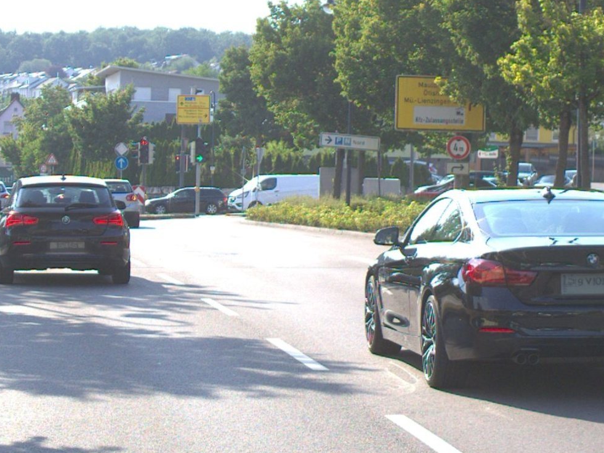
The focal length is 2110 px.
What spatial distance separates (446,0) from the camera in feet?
148

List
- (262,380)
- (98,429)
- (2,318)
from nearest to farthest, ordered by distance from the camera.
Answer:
(98,429) → (262,380) → (2,318)

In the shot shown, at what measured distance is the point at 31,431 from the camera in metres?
12.1

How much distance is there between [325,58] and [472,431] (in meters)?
53.5

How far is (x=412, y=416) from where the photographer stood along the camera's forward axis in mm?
13152

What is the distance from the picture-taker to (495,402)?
1402 cm

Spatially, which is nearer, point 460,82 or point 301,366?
point 301,366

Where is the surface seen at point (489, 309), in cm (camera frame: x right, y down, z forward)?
(118, 52, 1346)

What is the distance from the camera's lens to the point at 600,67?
27503 mm

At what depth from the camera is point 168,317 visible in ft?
70.4

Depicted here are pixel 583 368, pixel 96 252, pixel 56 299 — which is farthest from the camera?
pixel 96 252

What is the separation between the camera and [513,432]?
12.2 metres

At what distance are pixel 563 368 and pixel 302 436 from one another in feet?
7.49

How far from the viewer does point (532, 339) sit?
13.5 m

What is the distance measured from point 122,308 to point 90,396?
894 centimetres

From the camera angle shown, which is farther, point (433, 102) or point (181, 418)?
point (433, 102)

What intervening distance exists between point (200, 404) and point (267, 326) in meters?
6.66

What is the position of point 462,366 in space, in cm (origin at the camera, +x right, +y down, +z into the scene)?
(106, 92, 1407)

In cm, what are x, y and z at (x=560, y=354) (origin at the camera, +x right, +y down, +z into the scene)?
(164, 80, 1348)

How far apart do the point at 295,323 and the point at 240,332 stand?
1.46 m

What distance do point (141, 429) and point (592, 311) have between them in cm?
312

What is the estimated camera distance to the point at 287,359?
17.0m

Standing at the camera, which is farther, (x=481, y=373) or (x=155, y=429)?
(x=481, y=373)
